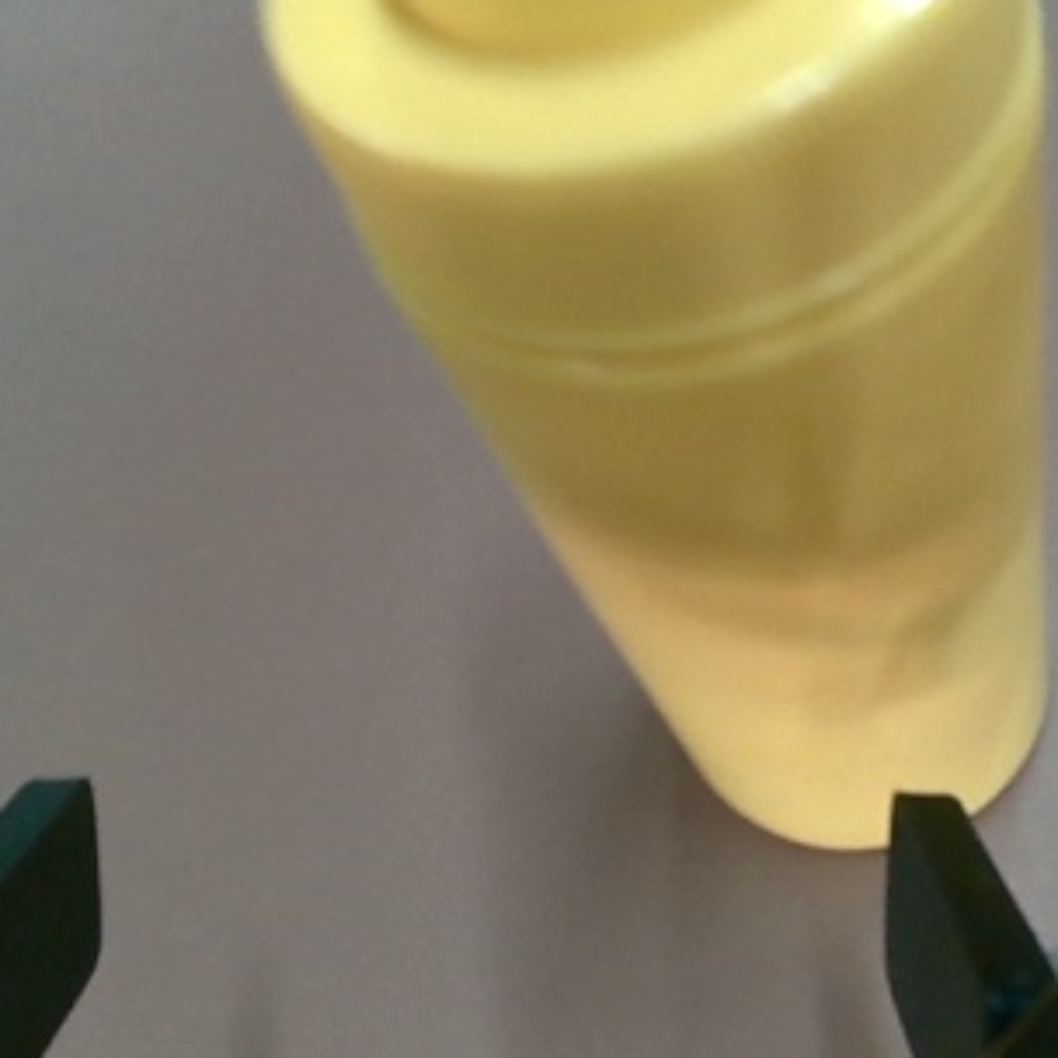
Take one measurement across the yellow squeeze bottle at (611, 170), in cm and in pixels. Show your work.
Real span ≈ 5.8 cm
Endpoints: (328, 170), (1042, 170)
Span in the image = 1042 - 328 = 714 px
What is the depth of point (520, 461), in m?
0.126
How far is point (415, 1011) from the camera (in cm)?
21.9
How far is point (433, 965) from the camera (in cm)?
22.3
